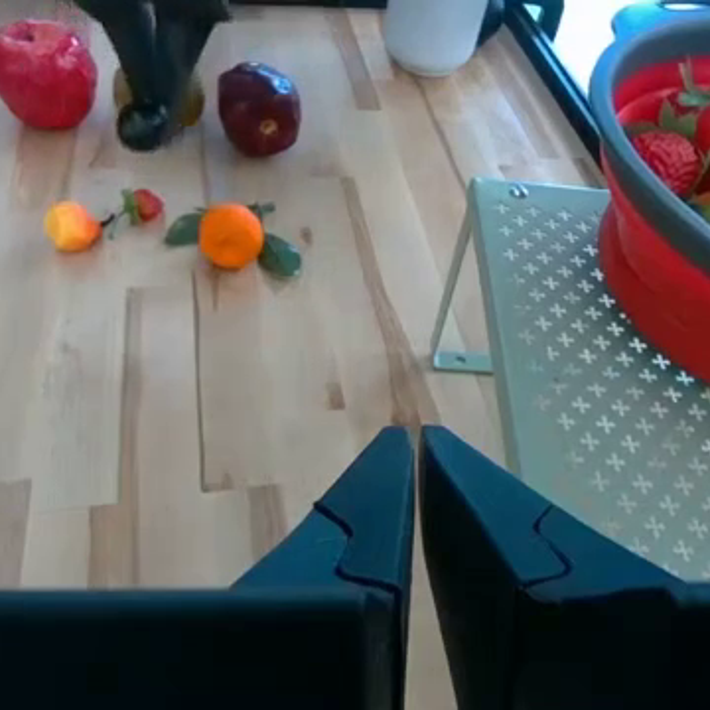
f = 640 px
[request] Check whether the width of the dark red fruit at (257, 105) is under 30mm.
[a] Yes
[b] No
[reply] b
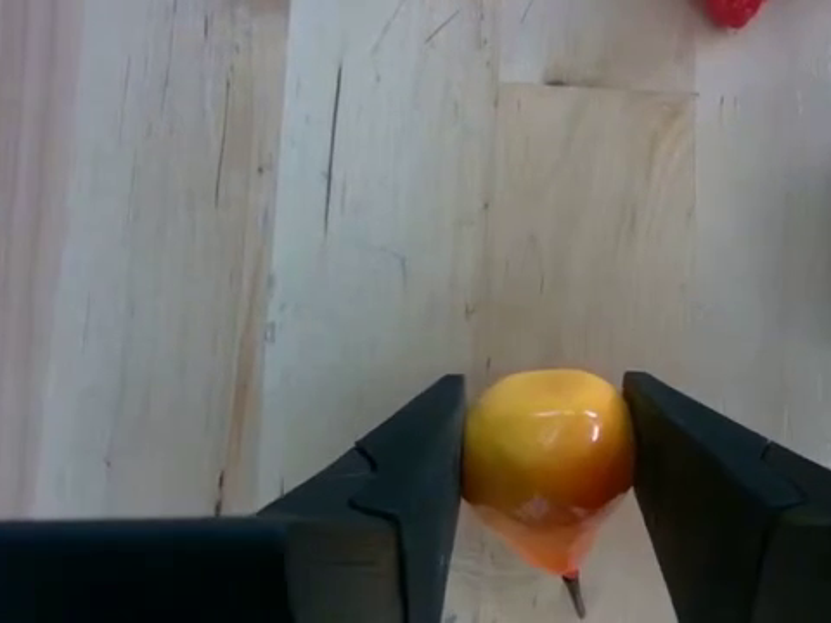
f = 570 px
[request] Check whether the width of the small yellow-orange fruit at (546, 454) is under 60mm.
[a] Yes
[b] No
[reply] a
